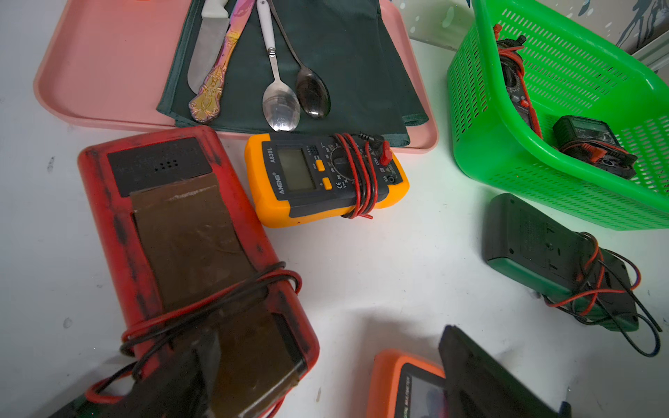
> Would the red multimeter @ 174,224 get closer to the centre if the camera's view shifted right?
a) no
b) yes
a
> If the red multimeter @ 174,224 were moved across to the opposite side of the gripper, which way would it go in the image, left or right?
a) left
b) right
b
